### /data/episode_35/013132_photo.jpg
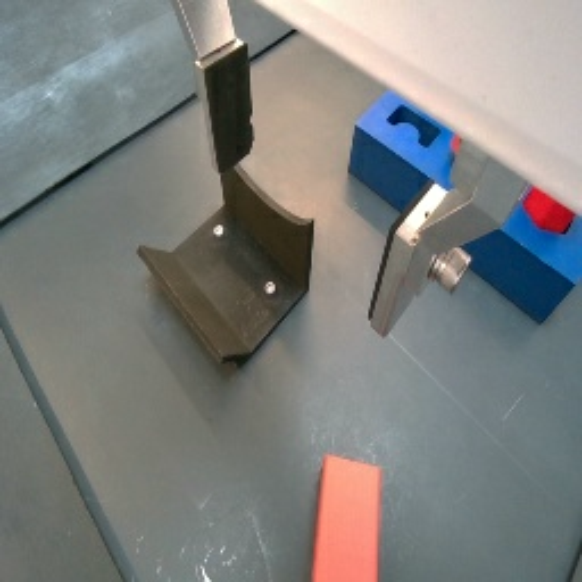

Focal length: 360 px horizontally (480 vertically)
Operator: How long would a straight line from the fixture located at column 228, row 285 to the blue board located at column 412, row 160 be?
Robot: Approximately 8.0 in
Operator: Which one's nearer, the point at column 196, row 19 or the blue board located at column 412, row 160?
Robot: The point at column 196, row 19
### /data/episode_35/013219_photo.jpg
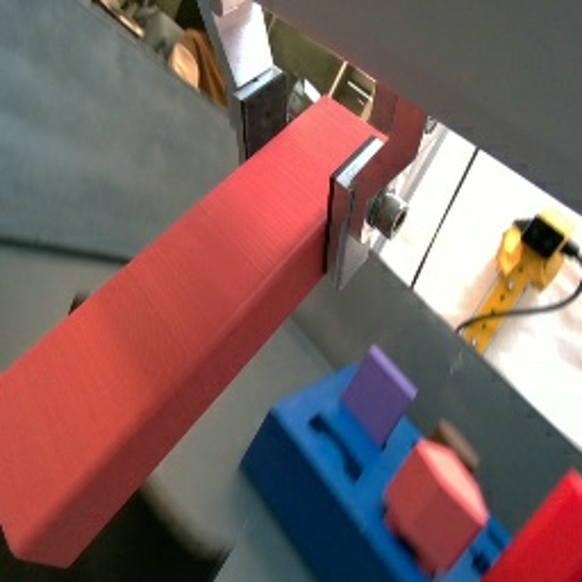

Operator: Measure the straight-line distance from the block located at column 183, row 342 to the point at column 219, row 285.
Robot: Approximately 0.7 in
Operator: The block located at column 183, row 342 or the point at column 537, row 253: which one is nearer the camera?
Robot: The block located at column 183, row 342
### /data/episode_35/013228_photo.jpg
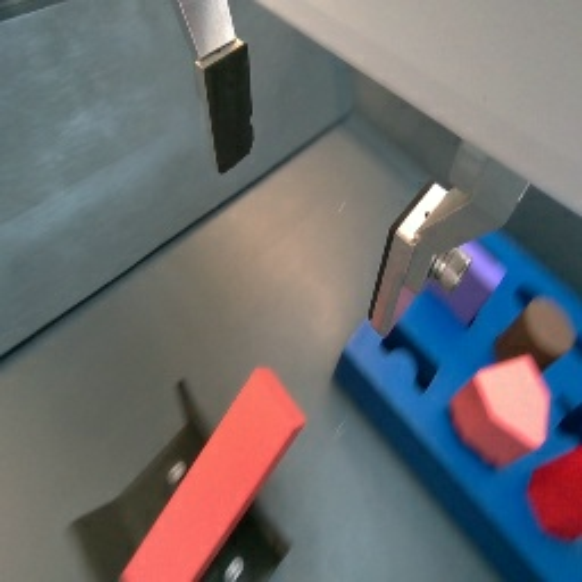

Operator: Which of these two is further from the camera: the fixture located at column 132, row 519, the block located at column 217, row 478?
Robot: The fixture
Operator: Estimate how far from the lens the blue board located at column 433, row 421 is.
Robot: Approximately 12.0 in
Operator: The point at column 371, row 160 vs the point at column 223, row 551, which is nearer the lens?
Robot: The point at column 223, row 551
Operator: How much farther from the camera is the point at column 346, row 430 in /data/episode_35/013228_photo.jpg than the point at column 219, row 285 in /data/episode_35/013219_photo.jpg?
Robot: 9.3 in
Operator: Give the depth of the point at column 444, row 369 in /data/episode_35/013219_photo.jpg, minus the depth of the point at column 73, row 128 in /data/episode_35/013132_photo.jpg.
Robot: 3.8 in
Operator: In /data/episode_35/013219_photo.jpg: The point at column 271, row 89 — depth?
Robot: Approximately 5.3 in
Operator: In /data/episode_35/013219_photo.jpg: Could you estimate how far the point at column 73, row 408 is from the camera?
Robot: Approximately 3.8 in
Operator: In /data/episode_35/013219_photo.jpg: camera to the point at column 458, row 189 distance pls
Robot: Approximately 23.4 in
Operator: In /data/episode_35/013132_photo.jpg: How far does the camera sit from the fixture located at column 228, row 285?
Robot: Approximately 13.4 in
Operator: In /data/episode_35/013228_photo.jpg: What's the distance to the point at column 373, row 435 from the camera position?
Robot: Approximately 13.6 in
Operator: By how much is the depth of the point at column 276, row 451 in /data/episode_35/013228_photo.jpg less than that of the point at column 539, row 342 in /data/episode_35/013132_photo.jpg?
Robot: 3.8 in
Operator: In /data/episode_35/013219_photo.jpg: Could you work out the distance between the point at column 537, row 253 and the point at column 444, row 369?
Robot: Approximately 7.2 in
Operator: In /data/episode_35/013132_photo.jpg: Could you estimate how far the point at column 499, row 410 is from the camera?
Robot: Approximately 11.6 in
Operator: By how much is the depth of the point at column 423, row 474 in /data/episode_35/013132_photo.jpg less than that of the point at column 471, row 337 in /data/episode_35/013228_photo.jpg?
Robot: 2.9 in
